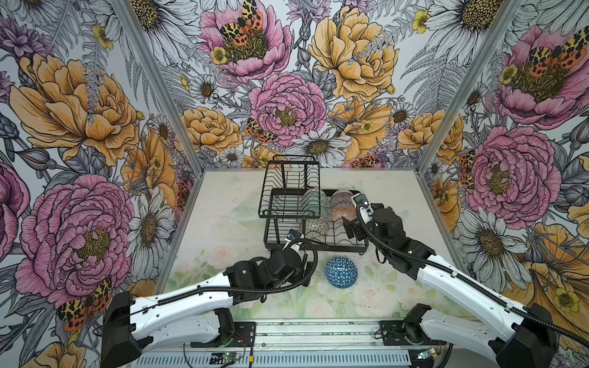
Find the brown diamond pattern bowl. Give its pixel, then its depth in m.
(317, 226), 0.991 m
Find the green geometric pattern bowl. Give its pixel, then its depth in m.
(316, 201), 0.791 m
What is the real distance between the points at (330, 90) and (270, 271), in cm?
75.6
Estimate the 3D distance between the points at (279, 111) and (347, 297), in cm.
79.5
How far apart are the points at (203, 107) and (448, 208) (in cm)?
117.6
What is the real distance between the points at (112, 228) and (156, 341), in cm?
39.7
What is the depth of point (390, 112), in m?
1.033
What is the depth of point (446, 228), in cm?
107.4
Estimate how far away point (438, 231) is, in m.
1.033
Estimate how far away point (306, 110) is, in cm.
102.2
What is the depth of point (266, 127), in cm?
107.9
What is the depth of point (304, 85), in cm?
93.8
